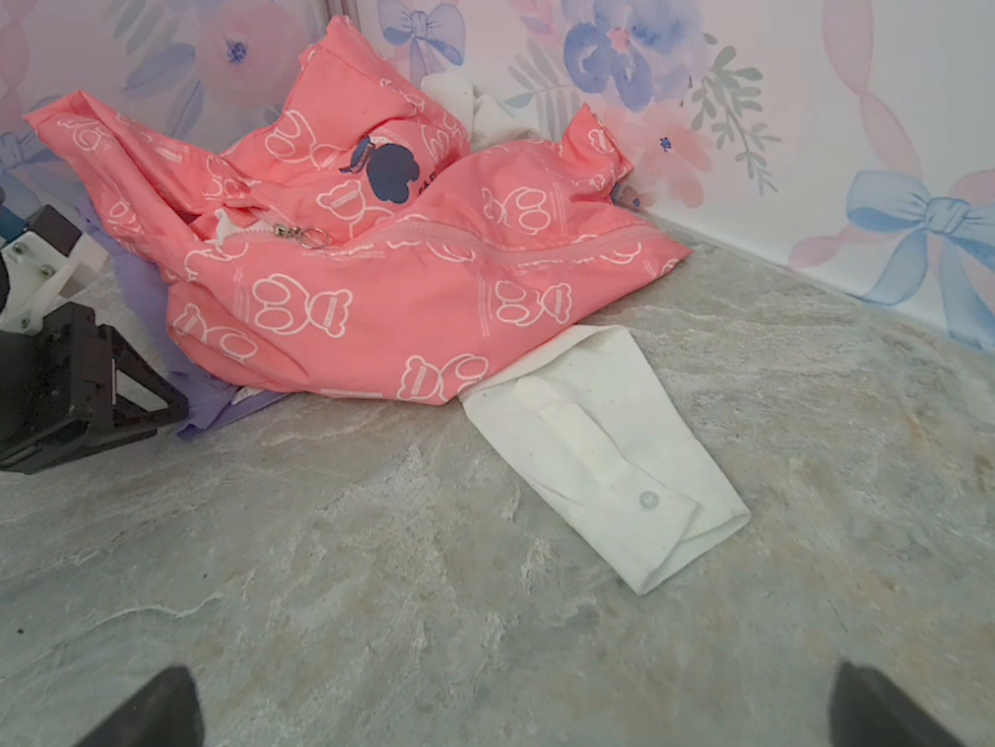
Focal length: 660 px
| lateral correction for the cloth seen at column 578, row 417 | right |
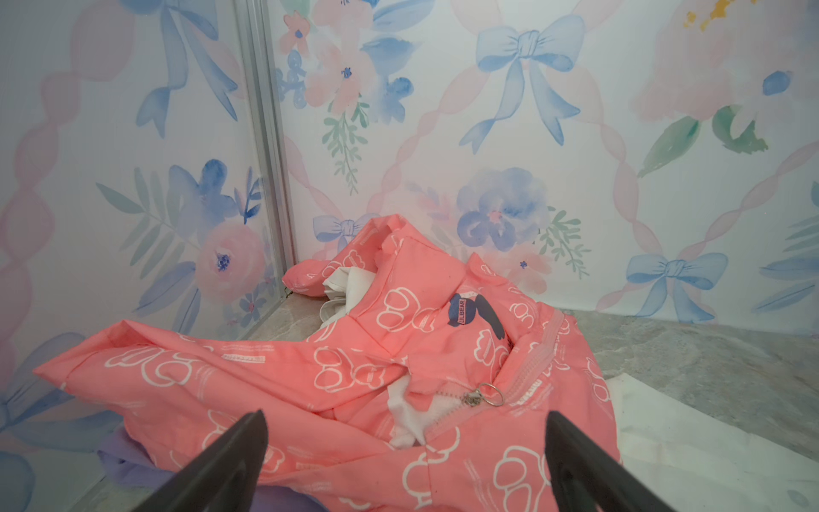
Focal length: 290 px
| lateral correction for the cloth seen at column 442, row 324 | right |
